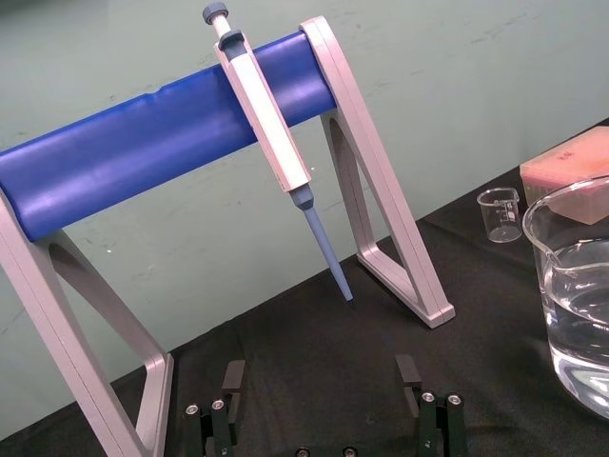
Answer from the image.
Report the depth value at the spot at (171, 47). (Unit: millimetres) Digits only.
Answer:
562
How far is the spot at (95, 31) from me, looking through this camera in millimetres? Digits only.
Answer:
528
What's the distance between the spot at (171, 47) and the spot at (95, 31) in millimetres? Digits only.
Answer:
102
How much distance separates the camera from the spot at (262, 430) in millimetres? Digits only.
Answer:
288
How far does the camera sit from the spot at (4, 99) in millimetres? Digits only.
Answer:
521
